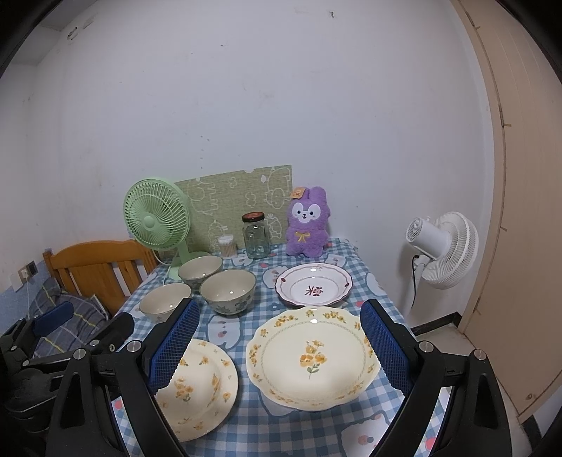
Using depth, how far is the surface at column 158, row 149 from the surface at column 370, row 355 (millimeters)?
Answer:
843
How much distance separates the camera from the white plate @ column 313, row 285 (millimeters)?
Answer:
518
Find the distance between the surface at column 267, row 223 and the white plate @ column 313, row 285. I need it in millimeters.
Answer:
322
What's the range from the camera to the surface at column 190, row 349 (millimeters)?
Answer:
326
Depth order question: does the surface at column 158, row 149 come after the surface at column 222, row 405 going away from the camera? Yes or no?
Answer:
yes
The surface at column 108, row 351 is how far from the surface at column 378, row 201 (millimeters)?
Answer:
834
